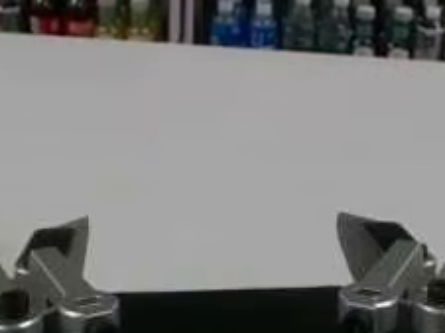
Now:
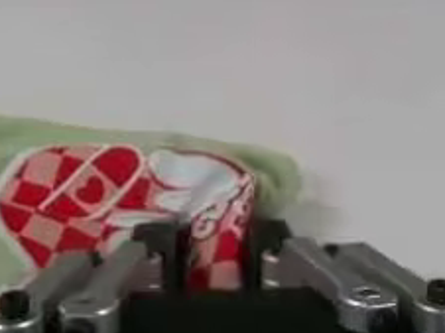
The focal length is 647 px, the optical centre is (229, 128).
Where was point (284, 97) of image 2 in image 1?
[63, 122]
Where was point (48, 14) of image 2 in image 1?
out of view
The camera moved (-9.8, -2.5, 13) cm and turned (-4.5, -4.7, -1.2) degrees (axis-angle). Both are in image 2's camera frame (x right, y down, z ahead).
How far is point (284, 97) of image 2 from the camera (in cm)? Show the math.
Same point in image 1: (63, 122)
Lens distortion: small
Without the rotation = (63, 122) rotated by (4.5, 4.7, 1.2) degrees = (119, 69)
Shift in x = 119 − 284 = -165 px
Pixels from centre = 119 − 229 = -110 px
Depth = (focal length × move right − pixels from centre × move ahead) ÷ shift = (647 × (-9.8) − (-110) × 13) ÷ (-165) = (-6340.6 − (-1430)) ÷ (-165) = -4910.6 ÷ (-165) = 29.8 cm
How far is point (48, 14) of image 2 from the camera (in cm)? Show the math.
Same point in image 1: out of view, so can't triangulate
Depth by eye ≈ 36.1 cm
